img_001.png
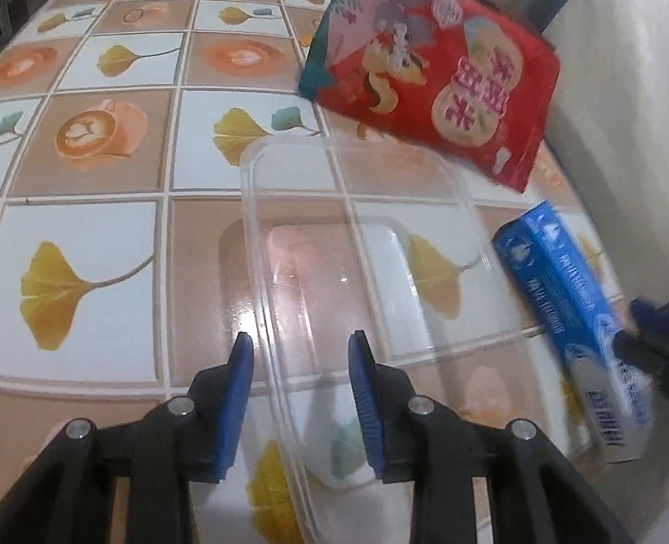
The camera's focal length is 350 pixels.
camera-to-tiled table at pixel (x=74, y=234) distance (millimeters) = 134
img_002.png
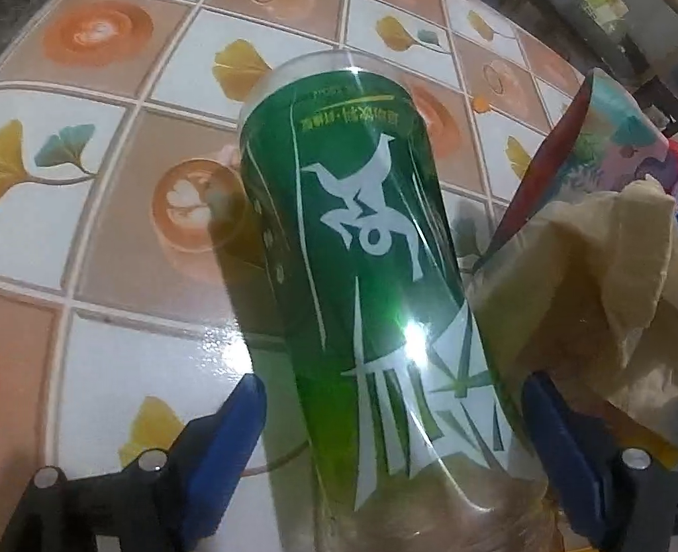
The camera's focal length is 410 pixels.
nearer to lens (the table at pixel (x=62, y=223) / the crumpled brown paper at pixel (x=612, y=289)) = crumpled brown paper
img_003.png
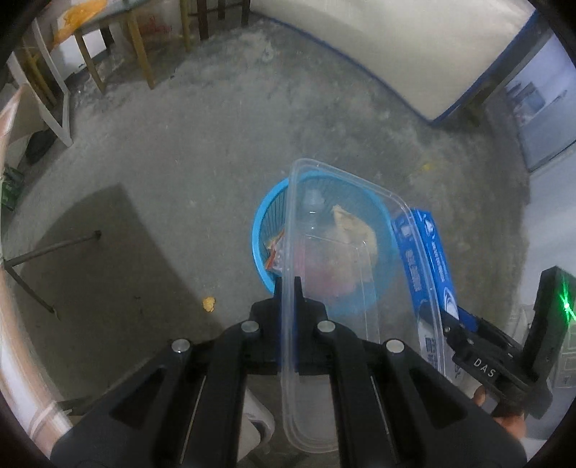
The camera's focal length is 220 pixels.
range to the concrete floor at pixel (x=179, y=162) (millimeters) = 572
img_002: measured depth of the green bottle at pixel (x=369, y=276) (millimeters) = 105
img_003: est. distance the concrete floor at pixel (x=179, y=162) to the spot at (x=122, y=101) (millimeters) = 498
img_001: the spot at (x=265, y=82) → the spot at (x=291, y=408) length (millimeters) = 220
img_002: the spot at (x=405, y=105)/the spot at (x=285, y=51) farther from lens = spot at (x=285, y=51)
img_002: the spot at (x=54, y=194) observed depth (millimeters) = 136
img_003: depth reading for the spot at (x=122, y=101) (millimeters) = 604
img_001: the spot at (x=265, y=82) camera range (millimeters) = 228
